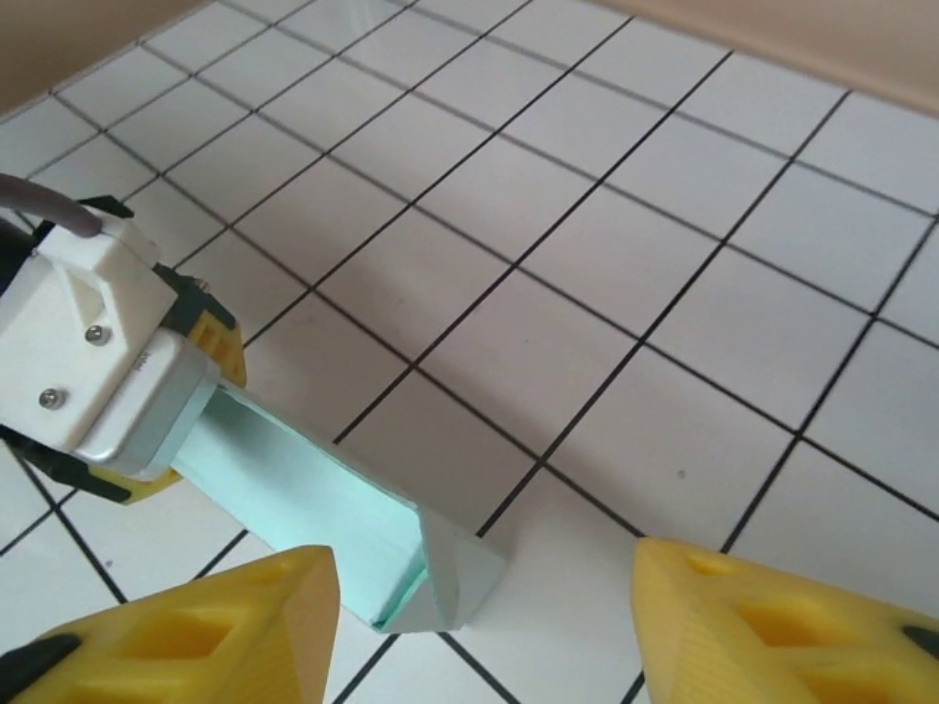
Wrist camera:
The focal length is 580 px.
Fingertips to the box at 316,497, what's the distance in meters? No need to be exact. Tell me briefly. I'd put it at 0.12 m.
